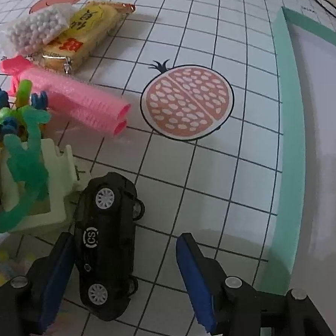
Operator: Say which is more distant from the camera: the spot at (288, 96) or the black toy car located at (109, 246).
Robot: The spot at (288, 96)
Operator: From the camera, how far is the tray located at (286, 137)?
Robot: About 143 millimeters
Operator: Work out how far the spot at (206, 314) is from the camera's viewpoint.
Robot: About 66 millimeters
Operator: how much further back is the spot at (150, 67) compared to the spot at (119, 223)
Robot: About 61 millimeters
